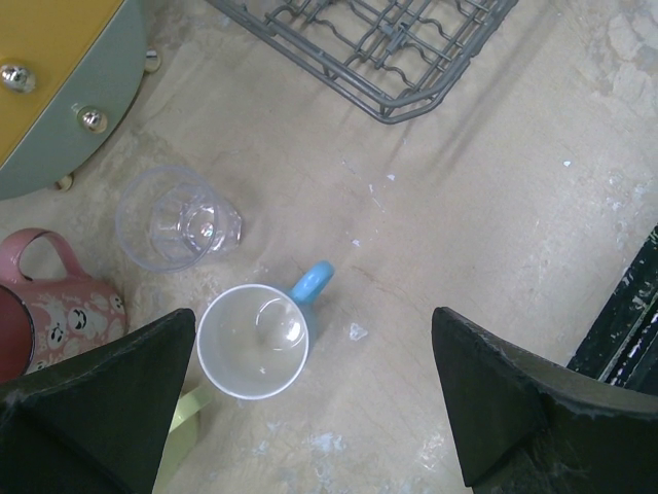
The range from the camera to the spot at (129, 372) is 10.0 cm.
The direct distance between the spot at (152, 279) and the spot at (13, 322) works out to 13.0 cm.
The spot at (561, 440) and the spot at (382, 56) differ in depth, and the closer of them is the spot at (561, 440).
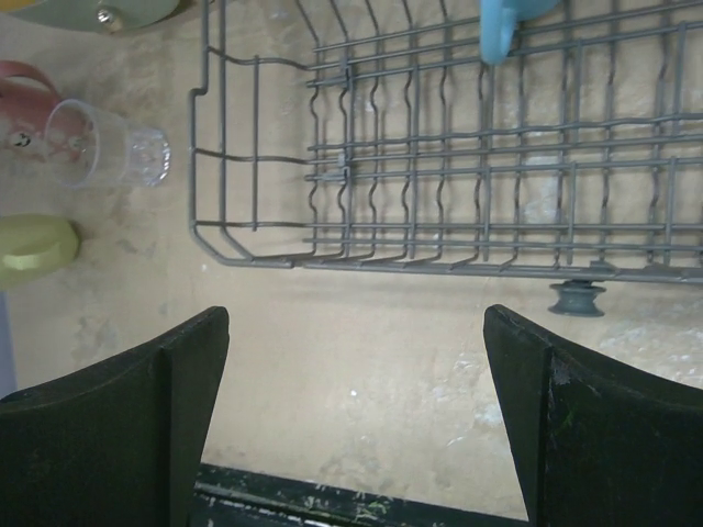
The range from the camera to the spot at (197, 275) is 47.5 cm.
The direct distance between the spot at (685, 485) and the spot at (103, 80) works out to 63.2 cm.
The spot at (103, 80) and the spot at (354, 290) differ in depth, and the closer of them is the spot at (354, 290).
